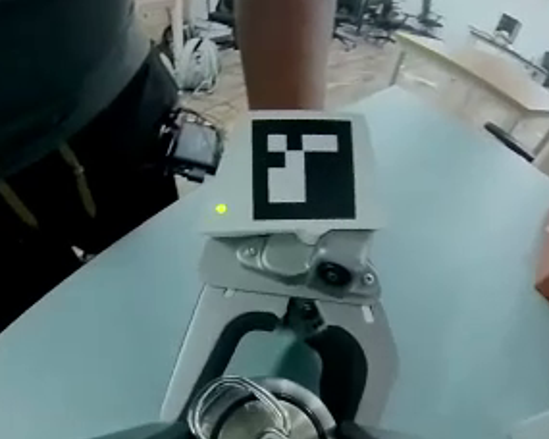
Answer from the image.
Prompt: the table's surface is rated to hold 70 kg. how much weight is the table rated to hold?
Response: 70 kg

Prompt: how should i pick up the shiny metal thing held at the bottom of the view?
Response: gently, with a steady grip

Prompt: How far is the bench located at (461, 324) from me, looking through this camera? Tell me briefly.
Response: Looks like 269mm.

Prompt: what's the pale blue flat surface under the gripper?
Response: table

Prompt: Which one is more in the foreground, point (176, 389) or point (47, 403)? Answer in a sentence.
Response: The closer one is point (176, 389).

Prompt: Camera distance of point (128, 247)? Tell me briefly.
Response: 295mm or so.

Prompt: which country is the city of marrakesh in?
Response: morocco

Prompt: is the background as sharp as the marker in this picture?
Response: no, the background looks softer and blurrier than the marker.

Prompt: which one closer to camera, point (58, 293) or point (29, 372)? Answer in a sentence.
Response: That's point (29, 372).

